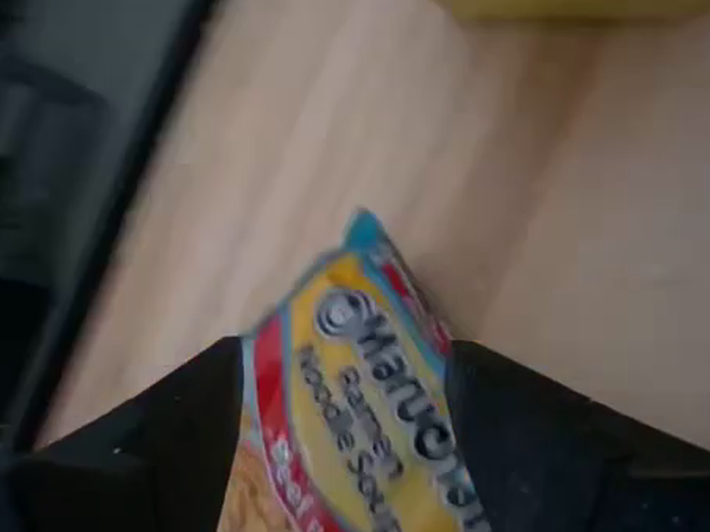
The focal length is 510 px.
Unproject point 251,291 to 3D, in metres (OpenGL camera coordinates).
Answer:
(-0.055, -0.014, -0.265)

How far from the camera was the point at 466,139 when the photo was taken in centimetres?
22.1

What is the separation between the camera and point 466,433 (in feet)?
0.316

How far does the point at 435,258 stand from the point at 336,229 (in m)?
0.055

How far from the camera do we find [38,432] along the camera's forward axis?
13.72 inches

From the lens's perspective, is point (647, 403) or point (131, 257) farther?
point (131, 257)

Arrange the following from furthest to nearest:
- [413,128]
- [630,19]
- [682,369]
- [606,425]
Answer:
[413,128] > [630,19] > [682,369] > [606,425]

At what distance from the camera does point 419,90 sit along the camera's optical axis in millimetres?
243

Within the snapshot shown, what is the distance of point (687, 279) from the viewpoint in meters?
0.166

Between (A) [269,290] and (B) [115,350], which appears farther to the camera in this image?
(B) [115,350]

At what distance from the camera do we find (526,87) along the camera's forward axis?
0.214 meters

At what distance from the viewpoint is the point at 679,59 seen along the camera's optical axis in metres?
0.186

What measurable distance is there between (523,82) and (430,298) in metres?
0.095

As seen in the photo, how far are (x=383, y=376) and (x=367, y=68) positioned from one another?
167mm

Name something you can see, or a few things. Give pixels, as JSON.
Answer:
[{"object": "Maruchan packet", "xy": [372, 413]}]

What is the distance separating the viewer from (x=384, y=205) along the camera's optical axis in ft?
0.767

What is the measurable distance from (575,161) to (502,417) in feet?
0.457

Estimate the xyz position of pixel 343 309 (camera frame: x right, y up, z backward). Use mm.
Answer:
(-4, -16, -183)
